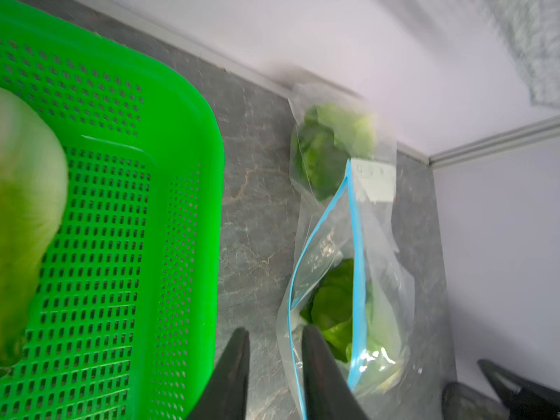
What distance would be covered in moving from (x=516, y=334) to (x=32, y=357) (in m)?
0.890

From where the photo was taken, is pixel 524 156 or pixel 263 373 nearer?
pixel 263 373

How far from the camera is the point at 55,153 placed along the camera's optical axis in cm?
17.7

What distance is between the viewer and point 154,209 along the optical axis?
0.830 ft

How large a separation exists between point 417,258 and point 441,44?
0.422 meters

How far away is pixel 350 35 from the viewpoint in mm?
346

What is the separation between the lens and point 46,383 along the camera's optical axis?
0.187 metres

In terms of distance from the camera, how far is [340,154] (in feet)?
1.026

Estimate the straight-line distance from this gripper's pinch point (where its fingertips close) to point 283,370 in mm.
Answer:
277

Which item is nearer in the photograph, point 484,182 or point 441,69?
point 441,69

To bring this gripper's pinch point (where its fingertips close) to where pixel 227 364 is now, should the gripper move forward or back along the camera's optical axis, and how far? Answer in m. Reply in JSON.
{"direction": "back", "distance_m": 0.023}

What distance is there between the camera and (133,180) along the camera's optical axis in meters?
0.245

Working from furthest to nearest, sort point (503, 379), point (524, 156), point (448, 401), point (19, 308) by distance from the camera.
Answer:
point (524, 156), point (448, 401), point (503, 379), point (19, 308)

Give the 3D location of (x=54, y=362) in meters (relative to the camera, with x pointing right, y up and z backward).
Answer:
(-0.189, -0.119, -0.191)

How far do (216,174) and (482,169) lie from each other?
0.782 m

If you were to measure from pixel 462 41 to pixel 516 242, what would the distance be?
0.508m

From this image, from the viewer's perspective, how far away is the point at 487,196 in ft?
2.174

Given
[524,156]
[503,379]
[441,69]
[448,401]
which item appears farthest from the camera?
[524,156]

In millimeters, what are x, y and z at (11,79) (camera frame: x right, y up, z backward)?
(-198, 90, -165)

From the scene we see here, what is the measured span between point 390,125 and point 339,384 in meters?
0.609

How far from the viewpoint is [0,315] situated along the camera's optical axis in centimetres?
12.9

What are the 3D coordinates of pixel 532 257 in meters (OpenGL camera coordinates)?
(0.603, -0.106, -0.588)

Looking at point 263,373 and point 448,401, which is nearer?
point 263,373

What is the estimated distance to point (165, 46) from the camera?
29.1cm

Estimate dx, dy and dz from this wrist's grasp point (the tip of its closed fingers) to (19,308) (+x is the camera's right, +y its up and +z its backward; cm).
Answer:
(-15.7, -0.7, -4.4)

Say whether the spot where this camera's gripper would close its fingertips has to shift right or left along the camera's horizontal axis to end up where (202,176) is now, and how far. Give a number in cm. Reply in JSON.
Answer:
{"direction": "left", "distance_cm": 6.5}

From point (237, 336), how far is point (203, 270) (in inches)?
4.32
